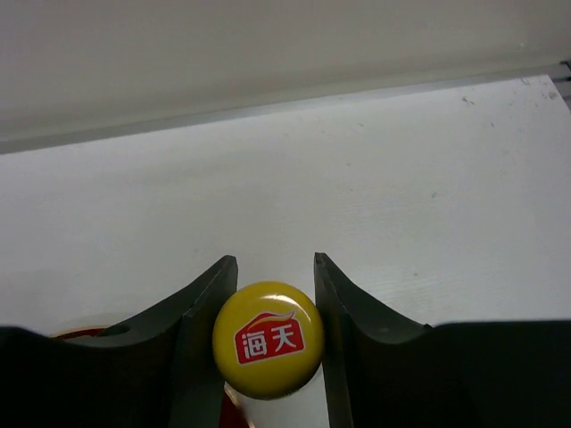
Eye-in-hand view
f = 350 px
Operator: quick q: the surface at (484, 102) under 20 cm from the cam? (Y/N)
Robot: N.
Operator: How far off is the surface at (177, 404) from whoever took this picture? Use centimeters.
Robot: 7.1 cm.
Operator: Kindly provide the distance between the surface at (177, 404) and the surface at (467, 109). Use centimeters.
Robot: 44.4 cm.
